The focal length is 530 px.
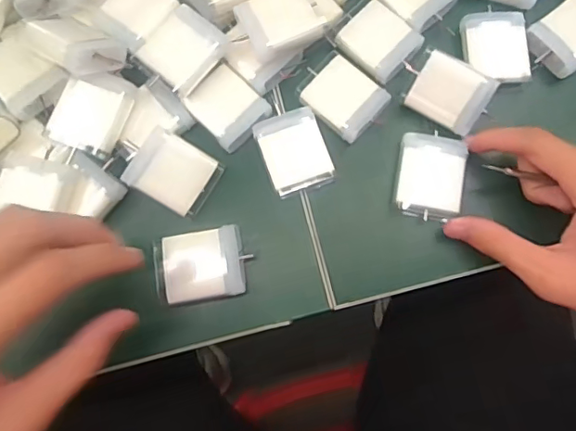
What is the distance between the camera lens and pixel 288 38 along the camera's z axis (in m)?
0.331

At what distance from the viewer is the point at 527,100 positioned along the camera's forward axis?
36.1cm

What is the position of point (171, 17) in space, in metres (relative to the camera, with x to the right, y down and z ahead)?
(-0.076, -0.130, 0.335)

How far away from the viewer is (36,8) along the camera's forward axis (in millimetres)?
350

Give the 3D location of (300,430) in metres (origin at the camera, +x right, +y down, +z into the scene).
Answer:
(0.015, 0.265, 0.706)

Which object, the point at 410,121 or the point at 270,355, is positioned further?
the point at 270,355

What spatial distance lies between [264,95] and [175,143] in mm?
68

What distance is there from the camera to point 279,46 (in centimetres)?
33.1

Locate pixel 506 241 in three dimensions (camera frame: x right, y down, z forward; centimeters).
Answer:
(12.8, 1.4, 31.5)

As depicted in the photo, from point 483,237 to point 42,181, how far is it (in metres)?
0.268

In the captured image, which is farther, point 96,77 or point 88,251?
point 96,77

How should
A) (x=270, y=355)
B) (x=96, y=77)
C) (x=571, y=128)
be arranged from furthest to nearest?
(x=270, y=355), (x=571, y=128), (x=96, y=77)

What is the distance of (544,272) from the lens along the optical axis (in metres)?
0.303

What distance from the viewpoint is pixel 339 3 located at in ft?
1.180

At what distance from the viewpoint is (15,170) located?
327 mm

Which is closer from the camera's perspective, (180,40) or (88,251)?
(88,251)

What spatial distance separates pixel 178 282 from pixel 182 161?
0.073 m

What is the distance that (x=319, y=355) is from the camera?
3.539ft

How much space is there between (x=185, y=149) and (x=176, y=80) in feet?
0.151

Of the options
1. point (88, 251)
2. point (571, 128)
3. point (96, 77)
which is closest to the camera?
point (88, 251)

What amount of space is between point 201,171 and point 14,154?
116 mm

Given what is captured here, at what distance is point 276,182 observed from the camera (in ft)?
1.110
